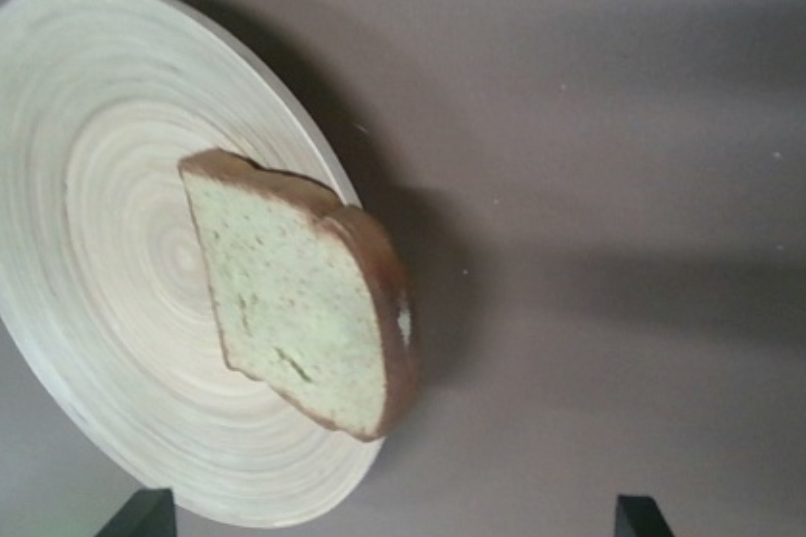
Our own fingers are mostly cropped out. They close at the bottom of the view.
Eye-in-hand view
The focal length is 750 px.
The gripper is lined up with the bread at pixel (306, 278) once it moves 1.8 inches to the left and 1.1 inches up.
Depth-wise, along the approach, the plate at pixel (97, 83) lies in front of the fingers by 9.0 inches.
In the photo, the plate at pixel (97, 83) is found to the left of the gripper.
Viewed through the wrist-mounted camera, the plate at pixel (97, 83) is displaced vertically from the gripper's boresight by 4.5 inches up.
